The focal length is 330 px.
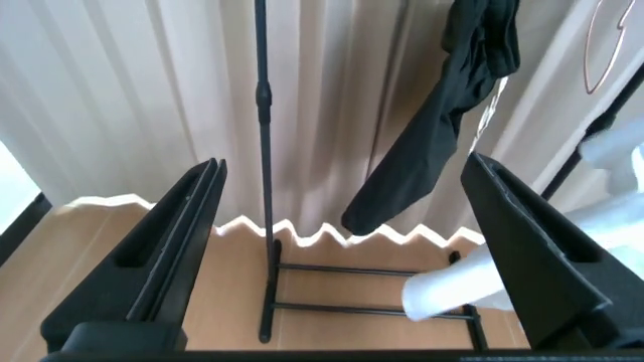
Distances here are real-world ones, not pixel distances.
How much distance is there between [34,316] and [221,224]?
0.725m

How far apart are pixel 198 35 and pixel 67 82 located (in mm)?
506

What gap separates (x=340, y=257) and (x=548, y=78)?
39.04 inches

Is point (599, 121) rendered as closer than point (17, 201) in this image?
Yes

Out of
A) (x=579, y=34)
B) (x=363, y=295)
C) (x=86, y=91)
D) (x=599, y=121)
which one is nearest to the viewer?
(x=599, y=121)

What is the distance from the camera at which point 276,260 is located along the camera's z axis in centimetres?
140.2

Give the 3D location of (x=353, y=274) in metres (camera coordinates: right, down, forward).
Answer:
(0.140, 0.396, 1.387)

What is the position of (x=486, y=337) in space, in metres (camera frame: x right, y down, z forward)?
(0.619, 0.588, 1.217)

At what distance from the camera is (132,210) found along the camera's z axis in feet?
5.104

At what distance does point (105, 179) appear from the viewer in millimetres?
1402

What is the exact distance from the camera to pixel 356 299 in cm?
130.8

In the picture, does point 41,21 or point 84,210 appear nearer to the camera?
point 41,21

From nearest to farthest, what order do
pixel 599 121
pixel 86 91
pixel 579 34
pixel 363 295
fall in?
pixel 599 121
pixel 579 34
pixel 86 91
pixel 363 295

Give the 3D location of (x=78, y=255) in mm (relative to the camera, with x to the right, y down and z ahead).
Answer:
(-1004, 316, 1354)

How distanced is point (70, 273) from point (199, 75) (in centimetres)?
97.0

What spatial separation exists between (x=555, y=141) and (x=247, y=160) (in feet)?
3.538

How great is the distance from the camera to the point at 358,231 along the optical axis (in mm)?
657

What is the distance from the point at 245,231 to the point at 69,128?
78.4cm

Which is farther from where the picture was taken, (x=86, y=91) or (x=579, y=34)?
(x=86, y=91)

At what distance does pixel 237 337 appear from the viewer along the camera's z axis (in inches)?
45.90

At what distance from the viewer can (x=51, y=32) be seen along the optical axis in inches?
36.85

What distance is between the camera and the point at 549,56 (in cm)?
88.2

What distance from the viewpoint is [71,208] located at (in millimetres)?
1532
